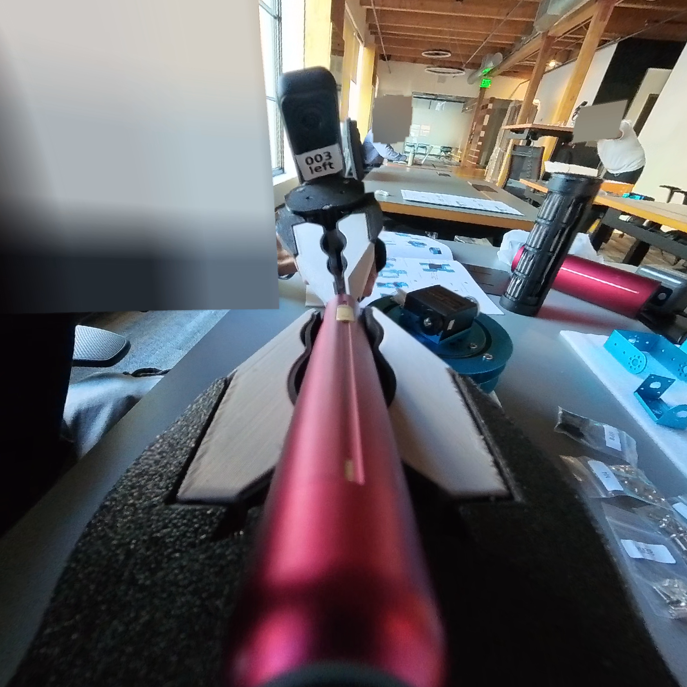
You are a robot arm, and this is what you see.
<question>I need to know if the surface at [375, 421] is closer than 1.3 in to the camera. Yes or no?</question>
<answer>No</answer>
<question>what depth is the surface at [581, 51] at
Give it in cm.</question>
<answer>485.2 cm</answer>
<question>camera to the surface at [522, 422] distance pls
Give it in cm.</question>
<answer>27.7 cm</answer>
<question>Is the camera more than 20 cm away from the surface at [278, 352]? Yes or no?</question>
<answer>No</answer>
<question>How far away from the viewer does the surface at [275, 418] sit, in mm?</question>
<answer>80 mm</answer>
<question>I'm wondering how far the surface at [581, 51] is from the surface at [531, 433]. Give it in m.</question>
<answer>7.374 m</answer>
